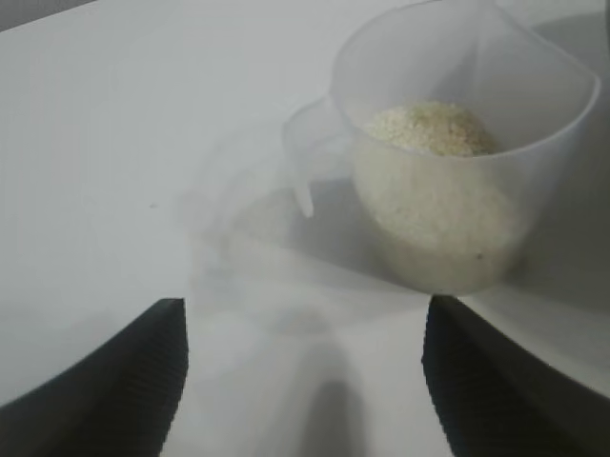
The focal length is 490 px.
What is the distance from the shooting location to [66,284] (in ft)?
0.749

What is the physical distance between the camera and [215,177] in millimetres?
248

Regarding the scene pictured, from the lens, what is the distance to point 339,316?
0.193 meters

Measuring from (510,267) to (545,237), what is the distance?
21 mm

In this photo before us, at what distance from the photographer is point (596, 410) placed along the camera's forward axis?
71 millimetres

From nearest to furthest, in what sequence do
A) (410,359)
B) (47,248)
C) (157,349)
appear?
(157,349)
(410,359)
(47,248)

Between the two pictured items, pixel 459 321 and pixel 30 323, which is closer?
pixel 459 321

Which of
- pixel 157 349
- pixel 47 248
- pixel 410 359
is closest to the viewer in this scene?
pixel 157 349

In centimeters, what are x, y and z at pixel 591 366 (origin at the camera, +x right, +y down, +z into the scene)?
(9.4, 5.0, 16.5)

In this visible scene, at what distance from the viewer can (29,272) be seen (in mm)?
237

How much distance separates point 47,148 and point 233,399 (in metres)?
0.192

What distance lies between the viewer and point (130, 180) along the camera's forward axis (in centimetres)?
25.8

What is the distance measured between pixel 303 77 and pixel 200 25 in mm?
98

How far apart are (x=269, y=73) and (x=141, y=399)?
0.227m

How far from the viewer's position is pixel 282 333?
0.193 metres

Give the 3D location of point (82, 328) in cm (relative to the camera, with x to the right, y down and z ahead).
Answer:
(-9.8, 4.8, 21.3)

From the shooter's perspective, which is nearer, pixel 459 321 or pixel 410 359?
pixel 459 321

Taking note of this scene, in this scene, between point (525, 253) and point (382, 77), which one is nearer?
point (525, 253)

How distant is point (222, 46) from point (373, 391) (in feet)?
0.758

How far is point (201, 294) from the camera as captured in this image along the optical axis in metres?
0.211

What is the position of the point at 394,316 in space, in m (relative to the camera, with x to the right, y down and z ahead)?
(0.032, 0.038, 0.188)

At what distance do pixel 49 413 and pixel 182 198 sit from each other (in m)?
0.180

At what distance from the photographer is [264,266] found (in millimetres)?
214
